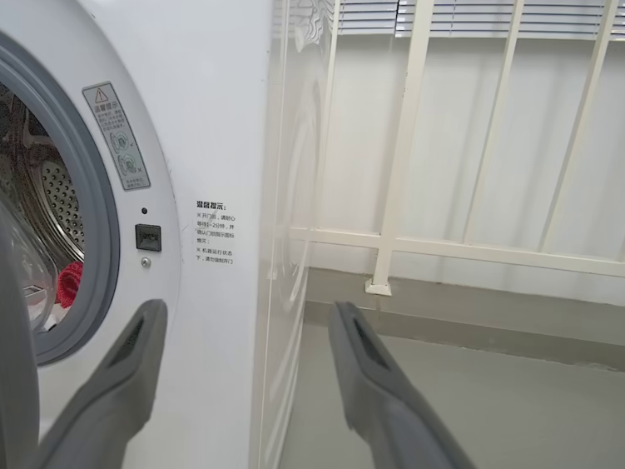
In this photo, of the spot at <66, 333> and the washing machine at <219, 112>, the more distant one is the spot at <66, 333>.
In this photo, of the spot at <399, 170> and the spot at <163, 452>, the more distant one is the spot at <399, 170>.
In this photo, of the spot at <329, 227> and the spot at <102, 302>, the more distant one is the spot at <329, 227>.
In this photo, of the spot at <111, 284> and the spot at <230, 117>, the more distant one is the spot at <111, 284>.
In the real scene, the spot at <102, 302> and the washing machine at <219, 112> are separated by 20.4 cm, point to point.
